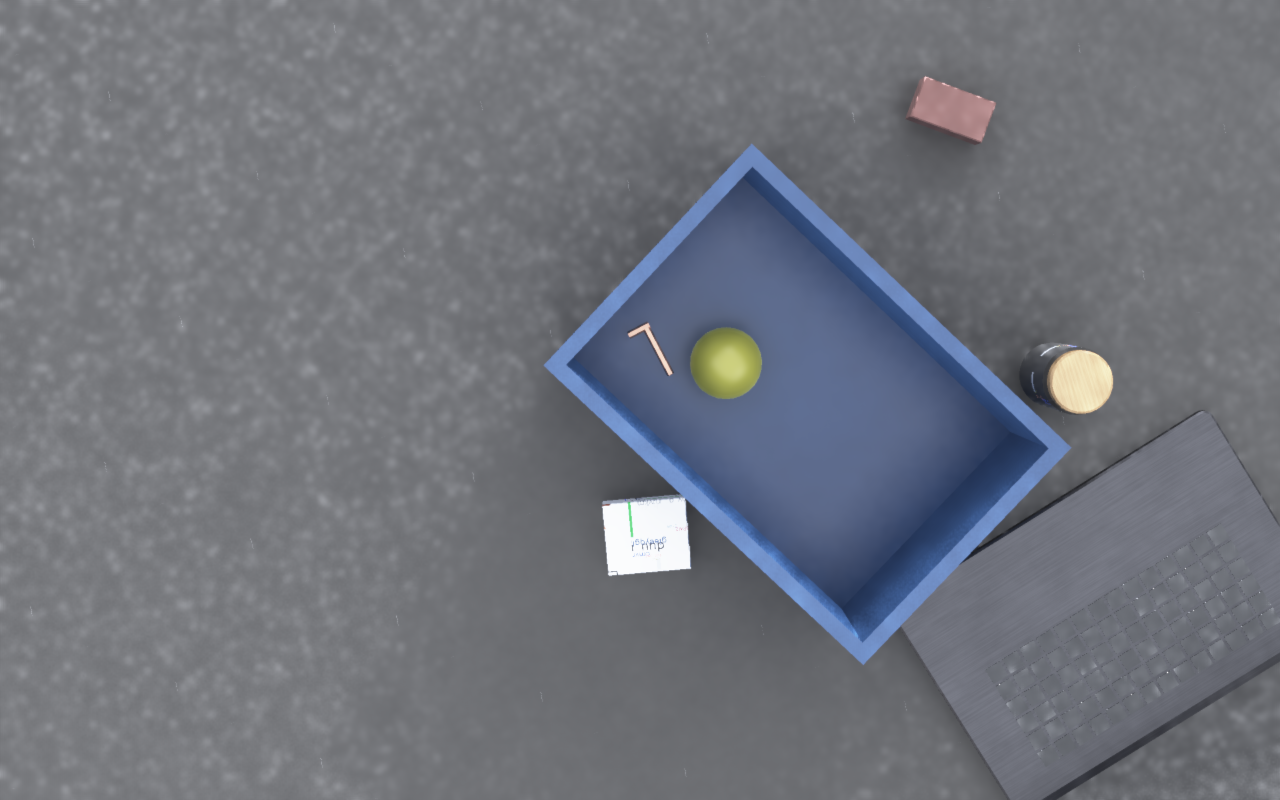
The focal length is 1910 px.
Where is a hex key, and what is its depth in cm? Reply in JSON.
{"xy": [654, 345], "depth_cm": 179.6}
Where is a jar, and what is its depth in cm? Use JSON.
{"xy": [1066, 378], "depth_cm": 168.1}
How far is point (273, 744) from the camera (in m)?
1.830
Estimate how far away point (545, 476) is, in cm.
181.4
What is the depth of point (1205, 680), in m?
1.818
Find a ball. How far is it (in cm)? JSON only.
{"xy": [725, 363], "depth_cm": 173.8}
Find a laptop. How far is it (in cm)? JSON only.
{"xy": [1122, 634], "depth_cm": 181.3}
